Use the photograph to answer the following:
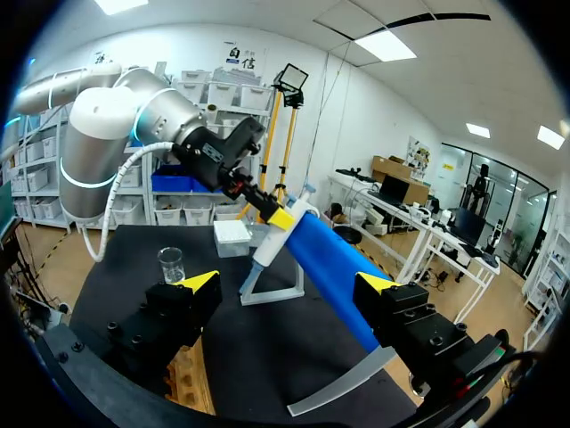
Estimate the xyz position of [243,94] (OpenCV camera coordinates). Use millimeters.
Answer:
(-427, -1072, 1506)

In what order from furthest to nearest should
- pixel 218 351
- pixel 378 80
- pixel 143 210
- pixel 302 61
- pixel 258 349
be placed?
1. pixel 378 80
2. pixel 302 61
3. pixel 143 210
4. pixel 258 349
5. pixel 218 351

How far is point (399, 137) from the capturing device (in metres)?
3.175

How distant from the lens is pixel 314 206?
295.9 cm

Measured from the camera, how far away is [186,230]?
64.3 centimetres

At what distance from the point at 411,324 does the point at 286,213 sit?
0.700 ft

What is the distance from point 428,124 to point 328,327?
207.09 inches

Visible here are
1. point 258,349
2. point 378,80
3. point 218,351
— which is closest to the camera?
point 218,351

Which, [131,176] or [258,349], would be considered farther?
[131,176]

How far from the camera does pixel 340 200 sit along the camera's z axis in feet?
10.221

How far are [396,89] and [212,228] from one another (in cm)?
382.8

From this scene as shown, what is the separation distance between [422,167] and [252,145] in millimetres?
5086

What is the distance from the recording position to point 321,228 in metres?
0.247

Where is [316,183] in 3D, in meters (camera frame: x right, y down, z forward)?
(0.421, -0.387, 2.817)

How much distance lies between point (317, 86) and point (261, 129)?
8.446 ft

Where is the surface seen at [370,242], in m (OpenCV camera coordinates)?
(1.188, 0.494, 2.510)

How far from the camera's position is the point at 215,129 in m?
1.473

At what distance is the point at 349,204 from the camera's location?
3.139m

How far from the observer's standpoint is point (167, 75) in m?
1.361

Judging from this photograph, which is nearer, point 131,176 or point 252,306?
point 252,306

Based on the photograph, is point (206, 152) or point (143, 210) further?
point (143, 210)

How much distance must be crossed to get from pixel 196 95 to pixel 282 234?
1.808 metres

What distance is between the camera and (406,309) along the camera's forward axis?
0.206ft
